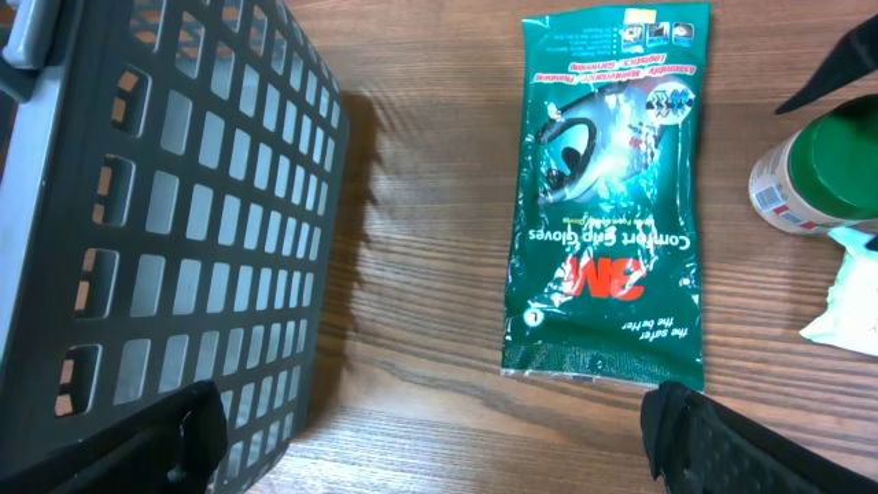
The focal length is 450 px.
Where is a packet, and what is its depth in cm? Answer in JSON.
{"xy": [605, 269], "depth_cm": 33.1}
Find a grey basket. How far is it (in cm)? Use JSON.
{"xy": [172, 225], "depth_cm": 19.8}
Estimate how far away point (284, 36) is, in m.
0.28
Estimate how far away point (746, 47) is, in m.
0.34
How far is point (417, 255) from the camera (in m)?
0.39
